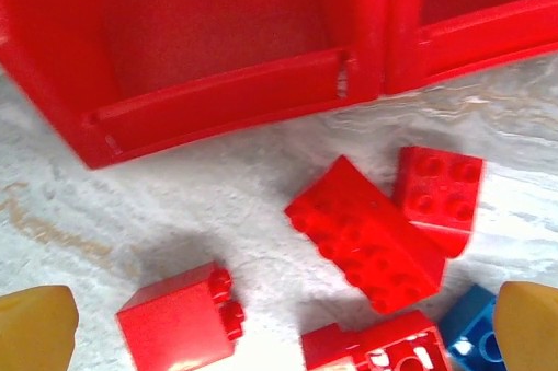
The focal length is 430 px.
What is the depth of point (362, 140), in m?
0.200
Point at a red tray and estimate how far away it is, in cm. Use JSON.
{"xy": [163, 15], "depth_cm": 19.6}
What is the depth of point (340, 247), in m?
0.174
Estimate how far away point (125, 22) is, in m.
0.196
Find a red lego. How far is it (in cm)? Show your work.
Pixel: (180, 322)
Edges: (128, 343), (238, 303)
Size in the image = sqrt((238 - 128)^2 + (343 - 303)^2) = 117 px
Real size: about 4.6 cm
Depth = focal length * real size / size in the image = 430 * 4.6 / 117 = 16.9 cm
